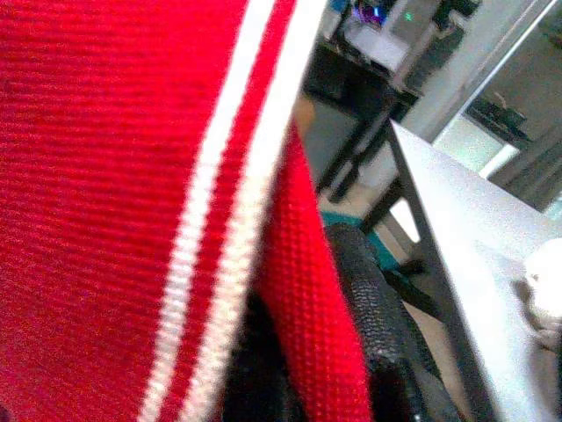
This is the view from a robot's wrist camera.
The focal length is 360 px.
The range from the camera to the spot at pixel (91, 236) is 6 cm.
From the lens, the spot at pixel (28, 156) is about 7 cm away.
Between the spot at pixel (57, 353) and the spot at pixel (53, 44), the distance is 6 cm.
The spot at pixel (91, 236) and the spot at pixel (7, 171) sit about 2 cm from each other.
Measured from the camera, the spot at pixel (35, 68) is 6 cm away.
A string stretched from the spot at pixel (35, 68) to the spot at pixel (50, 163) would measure 2 cm.
